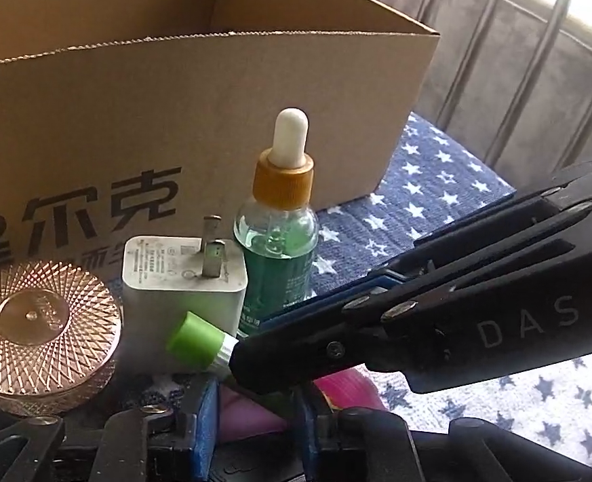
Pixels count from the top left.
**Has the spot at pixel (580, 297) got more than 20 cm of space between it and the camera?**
No

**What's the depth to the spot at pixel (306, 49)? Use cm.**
17.7 cm

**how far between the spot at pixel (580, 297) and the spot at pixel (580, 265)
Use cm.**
0.6 cm

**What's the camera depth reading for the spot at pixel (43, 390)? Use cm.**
12.3 cm

